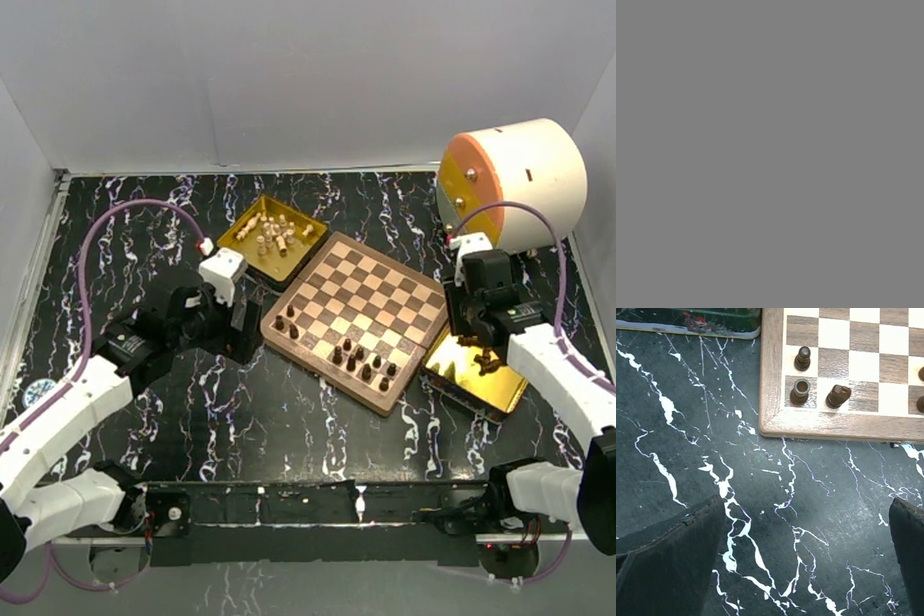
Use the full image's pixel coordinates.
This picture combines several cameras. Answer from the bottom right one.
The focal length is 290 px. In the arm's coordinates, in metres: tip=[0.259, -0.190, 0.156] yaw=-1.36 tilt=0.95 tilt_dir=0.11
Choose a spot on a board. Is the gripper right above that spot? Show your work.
Board: at (895, 429)
Going straight down, the gripper lands at: (787, 496)
Offset right in the image ≈ 0.103 m
Offset up in the image ≈ 0.066 m
Image right, in the arm's axes = (cos(yaw), sin(yaw)) = (cos(-1.36), sin(-1.36)) = (0.209, -0.978)
Image up, in the arm's axes = (-sin(yaw), cos(yaw)) = (0.978, 0.209)
Move = offset right × image right + offset up × image up = 0.103 × (0.209, -0.978) + 0.066 × (0.978, 0.209) = (0.086, -0.087) m
New position = tip + move = (0.259, -0.190) + (0.086, -0.087) = (0.345, -0.277) m
Distance to move = √(0.086² + (-0.087)²) = 0.122 m
Lined up (within 0.02 m)? 0.122 ≥ 0.02, so no
